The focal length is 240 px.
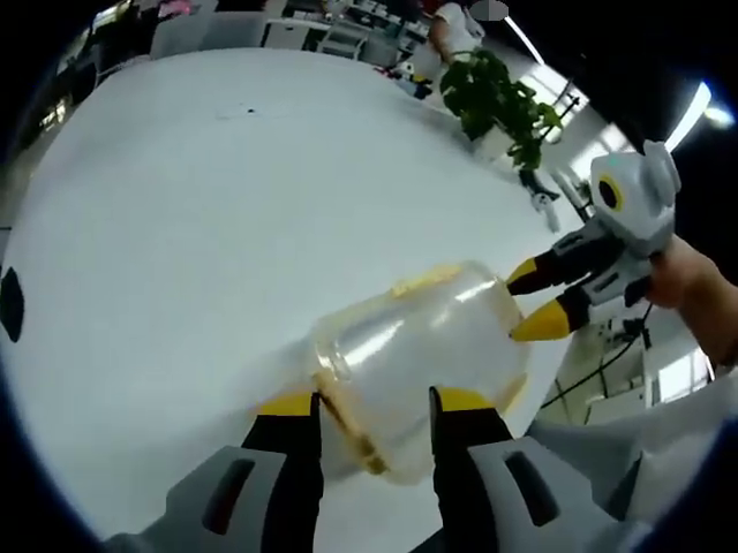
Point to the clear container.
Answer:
(421, 360)

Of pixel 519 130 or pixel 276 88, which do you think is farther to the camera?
pixel 519 130

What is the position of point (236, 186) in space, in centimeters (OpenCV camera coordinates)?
(-14.5, -9.6, 21.4)

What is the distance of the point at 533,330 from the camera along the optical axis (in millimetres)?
151

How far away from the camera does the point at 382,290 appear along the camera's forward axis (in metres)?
0.234

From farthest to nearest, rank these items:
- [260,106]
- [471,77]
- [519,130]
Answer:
[519,130], [471,77], [260,106]

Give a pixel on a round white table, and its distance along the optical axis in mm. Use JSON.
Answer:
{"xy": [219, 219], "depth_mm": 191}

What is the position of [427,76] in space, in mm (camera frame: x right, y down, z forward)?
(199, -772, 687)

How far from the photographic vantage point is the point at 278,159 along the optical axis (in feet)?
0.840

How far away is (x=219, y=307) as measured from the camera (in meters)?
0.161

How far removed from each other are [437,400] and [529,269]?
168 mm

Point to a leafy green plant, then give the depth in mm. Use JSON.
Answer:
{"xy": [494, 98], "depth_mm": 404}

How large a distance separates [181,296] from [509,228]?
523mm

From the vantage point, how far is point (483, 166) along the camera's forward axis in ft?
1.819

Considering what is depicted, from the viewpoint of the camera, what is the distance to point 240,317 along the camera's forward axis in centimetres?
16.5

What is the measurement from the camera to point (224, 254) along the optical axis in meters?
0.180

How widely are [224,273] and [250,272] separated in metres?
0.023

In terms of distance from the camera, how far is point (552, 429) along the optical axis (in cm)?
21.4

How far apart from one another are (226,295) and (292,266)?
63 mm

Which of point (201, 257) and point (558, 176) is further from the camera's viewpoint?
point (558, 176)
